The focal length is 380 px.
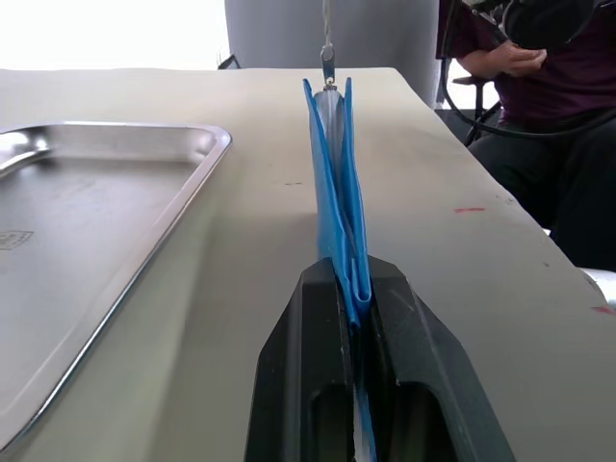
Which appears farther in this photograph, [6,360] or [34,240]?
[34,240]

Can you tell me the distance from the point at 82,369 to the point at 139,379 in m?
0.03

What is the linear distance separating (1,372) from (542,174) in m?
0.96

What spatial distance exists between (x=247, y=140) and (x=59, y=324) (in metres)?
0.24

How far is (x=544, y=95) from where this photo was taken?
87.6cm

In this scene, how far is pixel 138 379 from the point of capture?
157 mm

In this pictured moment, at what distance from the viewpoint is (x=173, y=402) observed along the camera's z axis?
0.15 m

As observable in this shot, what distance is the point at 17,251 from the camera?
23.2 cm

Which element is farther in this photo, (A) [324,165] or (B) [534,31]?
(B) [534,31]

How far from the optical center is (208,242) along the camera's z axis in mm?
236

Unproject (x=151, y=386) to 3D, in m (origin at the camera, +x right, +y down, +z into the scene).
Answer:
(-0.065, 0.064, 0.154)

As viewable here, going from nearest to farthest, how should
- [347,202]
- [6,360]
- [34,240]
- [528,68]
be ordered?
[347,202]
[6,360]
[34,240]
[528,68]

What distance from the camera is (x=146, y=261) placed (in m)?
0.20

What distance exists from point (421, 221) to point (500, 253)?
53 millimetres

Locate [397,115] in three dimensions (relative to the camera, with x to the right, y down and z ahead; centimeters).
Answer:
(9.9, -12.9, 42.7)

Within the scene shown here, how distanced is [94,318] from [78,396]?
0.103 ft

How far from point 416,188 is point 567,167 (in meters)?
0.70

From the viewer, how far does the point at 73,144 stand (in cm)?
34.1

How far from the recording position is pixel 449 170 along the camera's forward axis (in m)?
0.31

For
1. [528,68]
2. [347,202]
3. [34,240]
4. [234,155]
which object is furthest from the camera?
[528,68]

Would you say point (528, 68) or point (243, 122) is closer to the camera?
point (243, 122)

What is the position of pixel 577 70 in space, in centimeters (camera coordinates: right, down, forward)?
(60.7, -36.2, 84.7)

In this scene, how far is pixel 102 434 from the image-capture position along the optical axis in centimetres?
13.7
